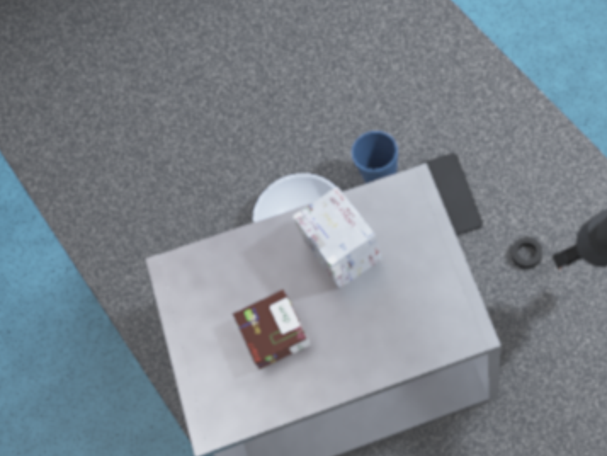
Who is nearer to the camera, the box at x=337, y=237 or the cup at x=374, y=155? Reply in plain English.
From the camera's viewpoint, the closer of the box at x=337, y=237 and the cup at x=374, y=155 is the box.

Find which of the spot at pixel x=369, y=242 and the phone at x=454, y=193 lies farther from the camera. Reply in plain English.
Of the spot at pixel x=369, y=242 and the phone at x=454, y=193, the one sitting further away is the phone at x=454, y=193.

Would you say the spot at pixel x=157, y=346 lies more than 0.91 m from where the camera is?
yep

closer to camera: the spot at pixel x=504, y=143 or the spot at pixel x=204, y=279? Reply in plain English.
From the camera's viewpoint, the closer of the spot at pixel x=504, y=143 and the spot at pixel x=204, y=279 is the spot at pixel x=204, y=279.

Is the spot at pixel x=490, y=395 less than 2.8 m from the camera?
yep

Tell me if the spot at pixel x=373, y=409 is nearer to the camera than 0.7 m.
nope

